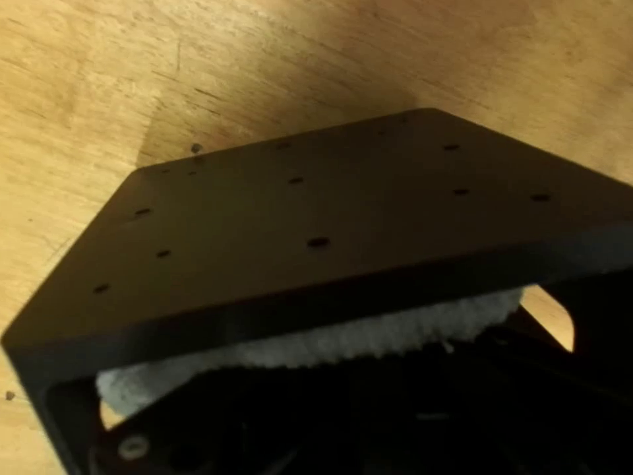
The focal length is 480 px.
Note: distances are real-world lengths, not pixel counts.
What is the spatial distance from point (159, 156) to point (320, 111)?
0.074 meters

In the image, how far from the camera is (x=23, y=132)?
0.199 meters

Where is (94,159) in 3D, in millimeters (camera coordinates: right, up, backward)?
(-98, 35, -208)

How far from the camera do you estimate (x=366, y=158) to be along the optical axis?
16.7cm

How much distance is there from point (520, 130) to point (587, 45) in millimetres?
42

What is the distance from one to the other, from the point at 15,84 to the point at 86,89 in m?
0.029

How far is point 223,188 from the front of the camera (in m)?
0.163

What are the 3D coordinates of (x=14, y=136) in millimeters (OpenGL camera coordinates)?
(-130, 44, -199)

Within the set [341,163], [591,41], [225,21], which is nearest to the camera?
[341,163]

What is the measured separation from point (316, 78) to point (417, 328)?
0.440ft

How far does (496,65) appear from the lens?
217mm

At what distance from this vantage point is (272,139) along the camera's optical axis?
215 millimetres

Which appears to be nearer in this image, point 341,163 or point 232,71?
point 341,163

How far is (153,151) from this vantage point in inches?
8.27

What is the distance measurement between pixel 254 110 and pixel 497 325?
134mm

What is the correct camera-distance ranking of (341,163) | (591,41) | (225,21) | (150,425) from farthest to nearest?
(591,41) > (225,21) > (341,163) > (150,425)

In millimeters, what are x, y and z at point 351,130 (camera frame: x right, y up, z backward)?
(15, 46, -211)

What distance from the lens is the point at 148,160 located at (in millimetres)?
211

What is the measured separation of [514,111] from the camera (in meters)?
0.226

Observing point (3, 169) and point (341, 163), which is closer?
point (341, 163)

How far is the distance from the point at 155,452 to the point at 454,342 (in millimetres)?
70

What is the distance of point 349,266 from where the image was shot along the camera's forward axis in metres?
0.099
